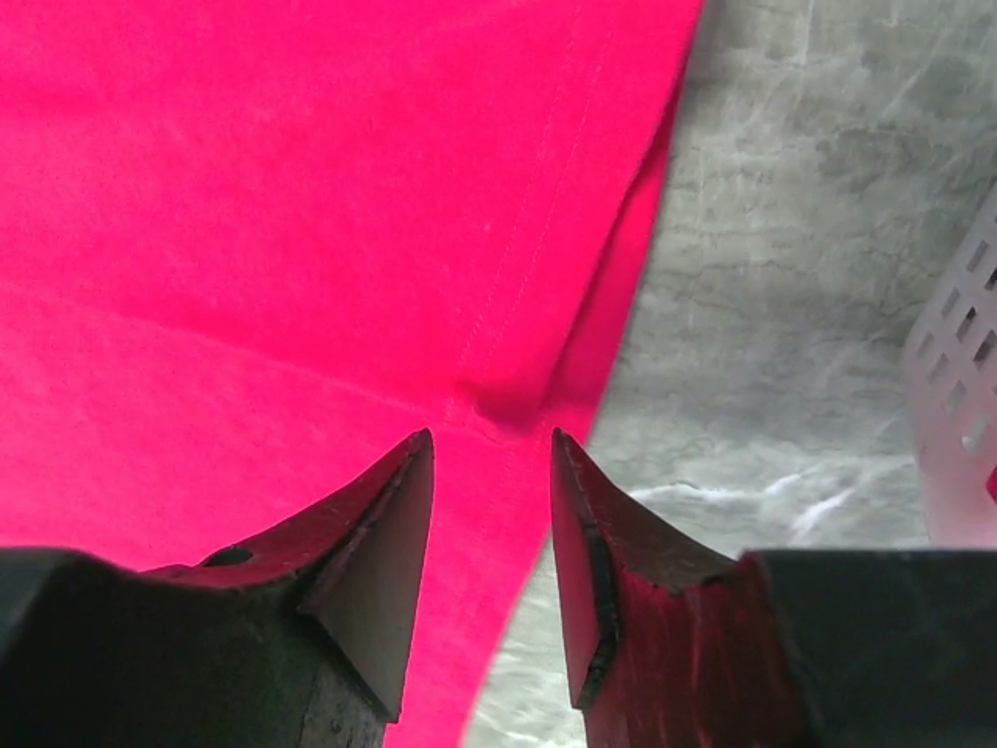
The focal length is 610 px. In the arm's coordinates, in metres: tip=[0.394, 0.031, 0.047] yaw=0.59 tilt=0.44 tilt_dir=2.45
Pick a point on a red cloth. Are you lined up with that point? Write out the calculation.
Red cloth: at (309, 229)
Where the gripper would land: (506, 392)
Offset right in the image ~ -0.052 m
Offset up in the image ~ 0.044 m
Image right, in the arm's axes = (cos(yaw), sin(yaw)) = (cos(0.59), sin(0.59)) = (0.831, 0.556)
Image up, in the arm's axes = (-sin(yaw), cos(yaw)) = (-0.556, 0.831)
Move = offset right * image right + offset up * image up = -0.052 * (0.831, 0.556) + 0.044 * (-0.556, 0.831) = (-0.068, 0.008) m
Target = tip + move = (0.394, 0.031) + (-0.068, 0.008) = (0.326, 0.039) m
Distance to move = sqrt((-0.068)**2 + 0.008**2) = 0.068 m
Lined up (within 0.02 m)? 0.068 >= 0.02, so no
